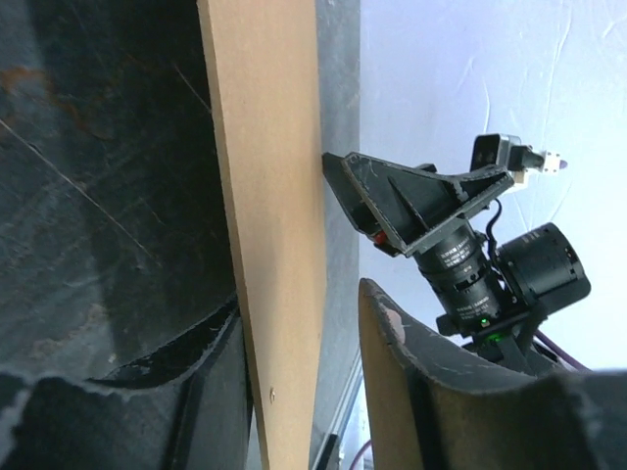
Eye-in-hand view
From the viewpoint of this photo, the spot at pixel (92,192) is 6 inches away.
From the viewpoint of this photo, the spot at pixel (493,305) is 15 inches away.
From the viewpoint of this photo, the spot at pixel (68,40) is 5 inches away.
From the viewpoint of this photo, the spot at pixel (351,229) is 23 inches away.
From the viewpoint of this photo, the spot at pixel (517,62) is 21 inches away.
From the viewpoint of this photo, the spot at pixel (45,73) is 5 inches away.
